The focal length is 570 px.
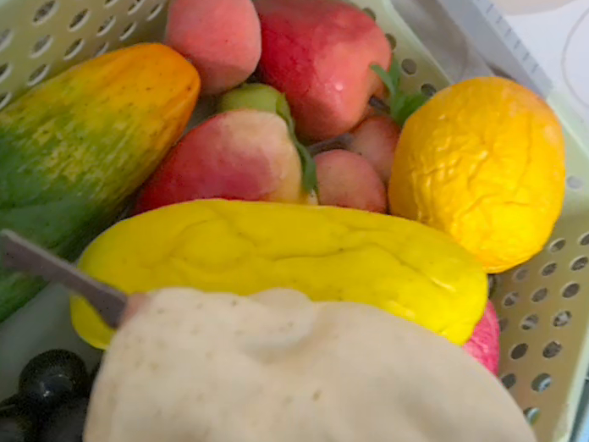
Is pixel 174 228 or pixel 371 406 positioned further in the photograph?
pixel 174 228

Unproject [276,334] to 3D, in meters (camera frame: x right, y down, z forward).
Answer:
(-0.002, 0.015, 0.079)

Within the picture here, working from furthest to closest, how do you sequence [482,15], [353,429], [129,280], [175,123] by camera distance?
[482,15] > [175,123] > [129,280] > [353,429]

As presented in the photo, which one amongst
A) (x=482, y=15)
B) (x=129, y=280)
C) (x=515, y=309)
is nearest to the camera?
(x=129, y=280)

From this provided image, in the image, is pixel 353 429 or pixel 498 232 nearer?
pixel 353 429

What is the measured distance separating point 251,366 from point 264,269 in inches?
3.11

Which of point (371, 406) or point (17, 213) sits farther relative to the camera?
point (17, 213)

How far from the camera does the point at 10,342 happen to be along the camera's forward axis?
0.630 feet

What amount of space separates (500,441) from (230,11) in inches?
7.43

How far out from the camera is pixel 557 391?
0.676ft

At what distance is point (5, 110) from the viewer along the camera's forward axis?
0.582ft

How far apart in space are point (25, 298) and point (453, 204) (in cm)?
14.4

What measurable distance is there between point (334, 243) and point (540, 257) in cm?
15.2

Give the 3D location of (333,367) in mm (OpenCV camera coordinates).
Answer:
(5, 18, 75)

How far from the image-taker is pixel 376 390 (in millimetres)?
74

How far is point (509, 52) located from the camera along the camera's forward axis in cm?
23.8

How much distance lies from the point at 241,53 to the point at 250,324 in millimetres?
167

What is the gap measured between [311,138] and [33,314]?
127 mm

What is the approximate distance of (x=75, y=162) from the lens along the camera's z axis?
0.173 metres

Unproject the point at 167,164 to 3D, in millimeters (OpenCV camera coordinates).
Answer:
(-42, -18, 196)

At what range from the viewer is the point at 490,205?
0.668ft

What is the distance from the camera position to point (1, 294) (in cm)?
16.0

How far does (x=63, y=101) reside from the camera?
0.591 feet
